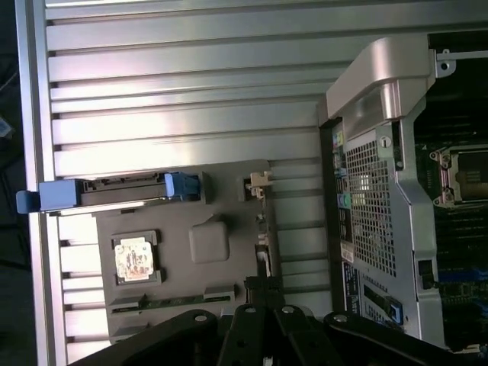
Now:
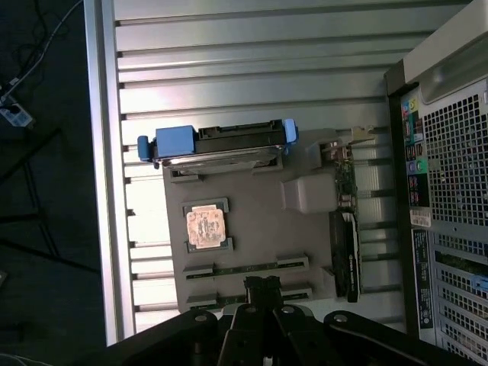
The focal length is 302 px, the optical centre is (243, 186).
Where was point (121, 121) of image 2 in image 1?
[54, 152]
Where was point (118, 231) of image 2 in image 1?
[51, 262]
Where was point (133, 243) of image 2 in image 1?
[68, 273]
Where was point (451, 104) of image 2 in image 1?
[362, 145]
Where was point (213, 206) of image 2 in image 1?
[142, 239]
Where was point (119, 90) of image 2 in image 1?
[52, 121]
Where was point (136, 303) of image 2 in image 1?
[69, 334]
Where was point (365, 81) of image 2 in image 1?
[299, 110]
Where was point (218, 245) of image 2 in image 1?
[146, 277]
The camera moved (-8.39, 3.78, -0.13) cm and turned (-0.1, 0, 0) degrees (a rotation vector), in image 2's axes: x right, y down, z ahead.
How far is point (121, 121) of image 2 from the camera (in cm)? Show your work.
In image 1: (54, 152)
Lens distortion: small
With the camera's turn undone = (54, 152) rotated by (0.1, 0, 0) degrees = (54, 151)
Parallax in x = 54 - 121 = -67 px
Pixels from centre = 54 - 243 = -189 px
Depth = (focal length * move right - pixels from centre * move ahead) / parallax = (302 * (-8.39) - (-189) * (-0.13)) / (-67) = (-2533.78 - 24.57) / (-67) = -2558.35 / (-67) = 38.2 cm
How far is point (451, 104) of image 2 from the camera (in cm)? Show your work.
In image 1: (362, 145)
Lens distortion: small
With the camera's turn undone = (362, 145) rotated by (0.1, 0, 0) degrees = (362, 144)
Parallax in x = 362 - 451 = -89 px
Pixels from centre = 362 - 243 = 119 px
Depth = (focal length * move right - pixels from centre * move ahead) / parallax = (302 * (-8.39) - 119 * (-0.13)) / (-89) = (-2533.78 - (-15.47)) / (-89) = -2518.31 / (-89) = 28.3 cm
